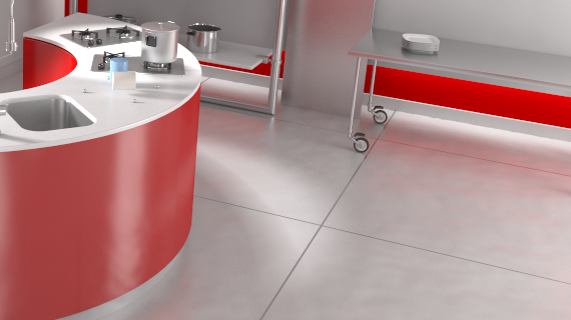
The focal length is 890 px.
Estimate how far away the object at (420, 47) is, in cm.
575.4
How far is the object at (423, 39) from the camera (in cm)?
573.8
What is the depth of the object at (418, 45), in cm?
574.8
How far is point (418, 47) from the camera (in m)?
5.741
